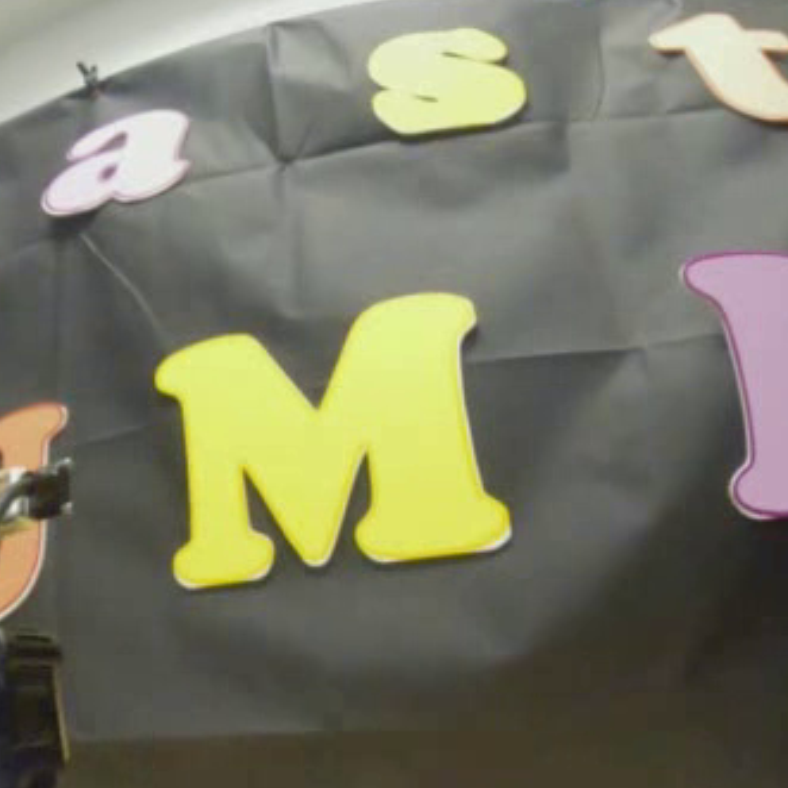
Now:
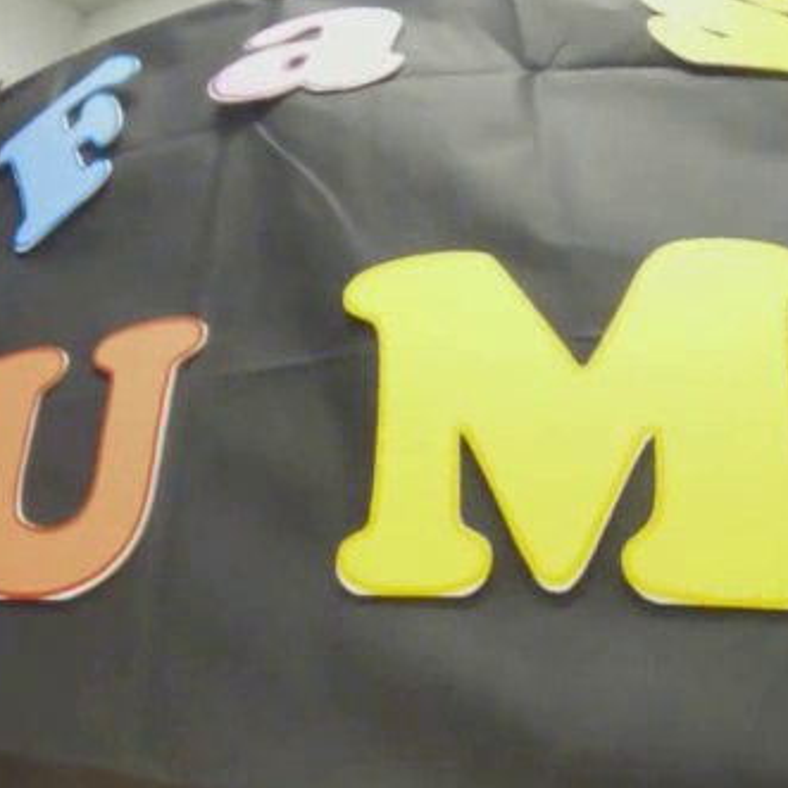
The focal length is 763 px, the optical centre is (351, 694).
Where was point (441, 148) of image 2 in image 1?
[214, 247]
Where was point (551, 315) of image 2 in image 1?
[293, 374]
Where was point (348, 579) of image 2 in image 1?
[183, 578]
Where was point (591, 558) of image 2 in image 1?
[336, 539]
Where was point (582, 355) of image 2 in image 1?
[316, 401]
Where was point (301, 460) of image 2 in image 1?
[142, 499]
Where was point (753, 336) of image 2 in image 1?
[429, 367]
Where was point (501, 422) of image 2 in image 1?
[267, 456]
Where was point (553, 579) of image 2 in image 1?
[314, 558]
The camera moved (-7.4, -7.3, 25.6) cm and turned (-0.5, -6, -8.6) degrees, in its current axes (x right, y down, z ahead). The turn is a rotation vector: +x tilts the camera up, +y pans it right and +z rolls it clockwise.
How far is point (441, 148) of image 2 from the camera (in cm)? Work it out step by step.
Same point in image 1: (214, 247)
Lens distortion: too large to triangulate
Estimated depth ≈ 52.5 cm
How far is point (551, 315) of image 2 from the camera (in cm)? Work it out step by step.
Same point in image 1: (293, 374)
Lens distortion: too large to triangulate
Estimated depth ≈ 49.7 cm
